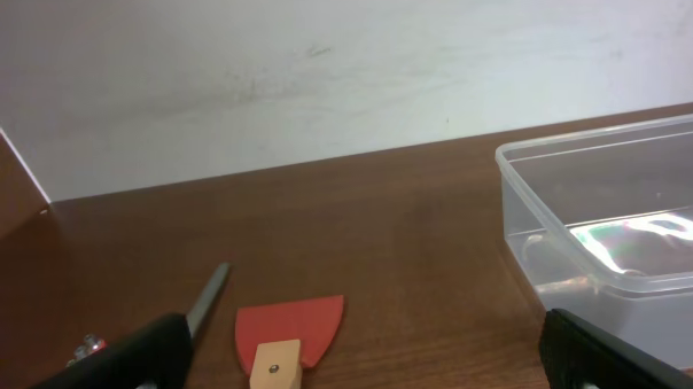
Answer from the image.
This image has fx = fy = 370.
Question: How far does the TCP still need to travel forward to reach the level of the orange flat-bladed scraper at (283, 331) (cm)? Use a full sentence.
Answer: The along-axis distance from the fingertips to the orange flat-bladed scraper at (283, 331) works out to 15.9 cm.

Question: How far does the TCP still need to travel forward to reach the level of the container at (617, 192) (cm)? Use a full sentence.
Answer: The along-axis distance from the fingertips to the container at (617, 192) works out to 24.9 cm.

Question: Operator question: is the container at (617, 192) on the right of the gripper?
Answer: yes

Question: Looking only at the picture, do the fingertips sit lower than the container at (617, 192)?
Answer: Yes.

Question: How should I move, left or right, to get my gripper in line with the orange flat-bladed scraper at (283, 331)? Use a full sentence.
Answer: Measured against the claw, the orange flat-bladed scraper at (283, 331) lies left.

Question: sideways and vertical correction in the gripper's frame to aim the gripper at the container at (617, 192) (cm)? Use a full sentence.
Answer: To center the container at (617, 192) on the tool axis, the gripper moves 23.8 cm right and 7.6 cm down.

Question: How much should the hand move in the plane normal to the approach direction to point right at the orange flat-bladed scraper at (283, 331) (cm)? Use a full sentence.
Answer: In the gripper's own frame, pointing the fingers straight at the orange flat-bladed scraper at (283, 331) calls for a shift of 7.0 cm left and 16.3 cm down.

